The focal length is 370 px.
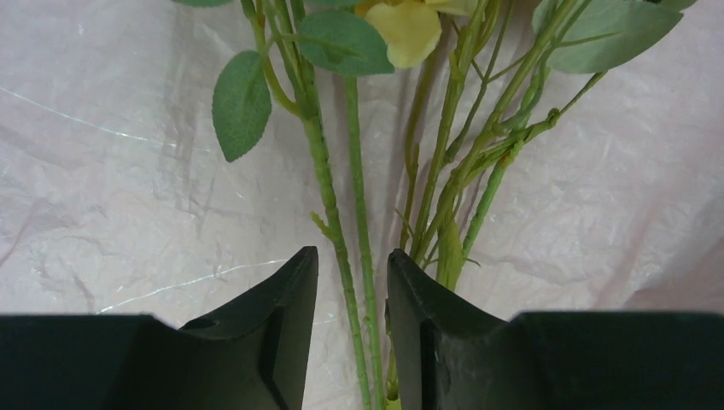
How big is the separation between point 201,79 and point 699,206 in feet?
0.748

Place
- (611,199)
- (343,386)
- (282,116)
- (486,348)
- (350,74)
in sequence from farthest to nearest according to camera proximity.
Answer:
(343,386)
(611,199)
(282,116)
(350,74)
(486,348)

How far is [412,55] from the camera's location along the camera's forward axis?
116 mm

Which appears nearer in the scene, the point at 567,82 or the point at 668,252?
the point at 567,82

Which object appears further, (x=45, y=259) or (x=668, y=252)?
(x=668, y=252)

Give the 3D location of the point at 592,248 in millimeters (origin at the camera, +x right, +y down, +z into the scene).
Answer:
(116, 19, 181)

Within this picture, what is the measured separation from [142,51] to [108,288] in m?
0.106

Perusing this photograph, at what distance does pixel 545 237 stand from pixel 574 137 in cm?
4.8

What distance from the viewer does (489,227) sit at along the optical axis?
17.4 centimetres

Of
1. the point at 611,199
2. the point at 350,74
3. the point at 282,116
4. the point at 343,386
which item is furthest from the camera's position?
the point at 343,386

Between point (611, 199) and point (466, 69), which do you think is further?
point (611, 199)

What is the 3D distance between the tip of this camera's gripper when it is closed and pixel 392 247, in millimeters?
32

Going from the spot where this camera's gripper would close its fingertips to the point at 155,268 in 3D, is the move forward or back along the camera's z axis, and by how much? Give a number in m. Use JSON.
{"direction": "forward", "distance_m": 0.019}

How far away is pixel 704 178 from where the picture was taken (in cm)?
16.7

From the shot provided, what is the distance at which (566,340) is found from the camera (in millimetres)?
33

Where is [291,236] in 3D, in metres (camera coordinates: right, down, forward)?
(-0.030, 0.012, 0.168)

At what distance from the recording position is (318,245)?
17.1 cm

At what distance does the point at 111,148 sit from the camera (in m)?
0.148

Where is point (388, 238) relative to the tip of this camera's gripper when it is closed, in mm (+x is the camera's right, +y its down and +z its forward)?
(17, -4, 23)

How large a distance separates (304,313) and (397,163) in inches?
3.12

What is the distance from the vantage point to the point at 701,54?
14.8 cm

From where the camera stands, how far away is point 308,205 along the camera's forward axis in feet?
0.535

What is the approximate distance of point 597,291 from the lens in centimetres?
18.9

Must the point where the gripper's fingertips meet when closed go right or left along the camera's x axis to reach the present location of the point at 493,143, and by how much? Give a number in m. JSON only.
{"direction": "right", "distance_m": 0.059}

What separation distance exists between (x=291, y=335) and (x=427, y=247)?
8.9cm

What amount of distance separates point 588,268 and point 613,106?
3.13 inches

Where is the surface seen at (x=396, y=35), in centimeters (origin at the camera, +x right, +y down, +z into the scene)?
(1.2, -5.4, 11.4)
